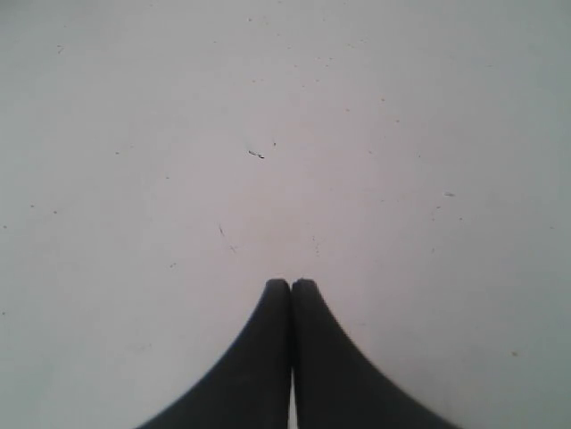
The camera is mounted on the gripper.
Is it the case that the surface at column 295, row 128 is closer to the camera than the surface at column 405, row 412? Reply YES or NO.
NO
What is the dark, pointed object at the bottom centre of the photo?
The gripper's closed fingers
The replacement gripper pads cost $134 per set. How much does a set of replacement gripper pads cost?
$134
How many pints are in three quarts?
Six pints
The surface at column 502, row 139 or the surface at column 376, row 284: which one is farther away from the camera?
the surface at column 502, row 139
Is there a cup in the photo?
No, there isn't
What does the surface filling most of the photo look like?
Pale and smooth, with dark marks
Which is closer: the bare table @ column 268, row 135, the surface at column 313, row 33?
the bare table @ column 268, row 135
